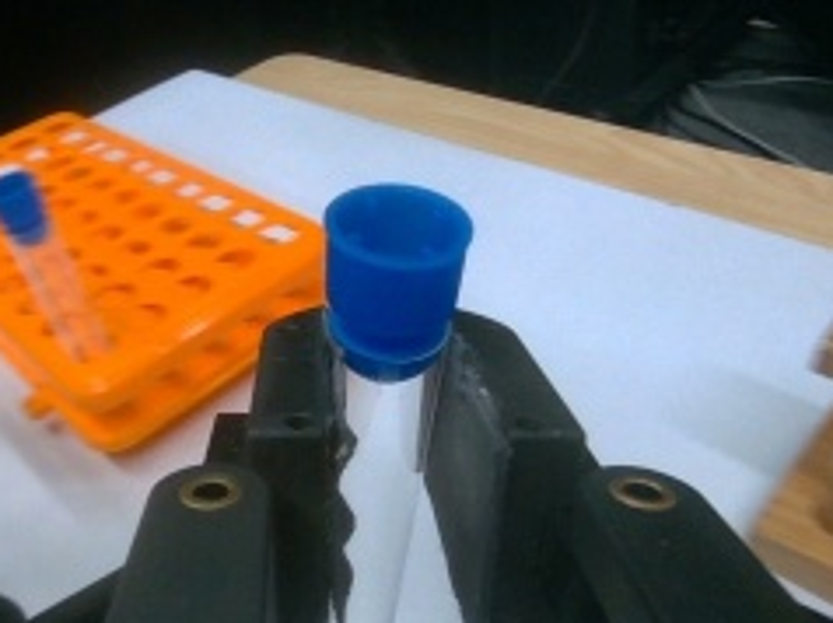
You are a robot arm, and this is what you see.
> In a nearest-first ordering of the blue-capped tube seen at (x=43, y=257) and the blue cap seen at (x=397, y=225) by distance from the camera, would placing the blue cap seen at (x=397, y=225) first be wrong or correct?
Correct.
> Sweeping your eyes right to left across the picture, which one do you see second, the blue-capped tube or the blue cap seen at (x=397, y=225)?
The blue-capped tube.
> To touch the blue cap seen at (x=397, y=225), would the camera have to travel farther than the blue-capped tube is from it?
No.
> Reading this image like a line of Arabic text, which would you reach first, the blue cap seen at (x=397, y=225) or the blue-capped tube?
The blue cap.
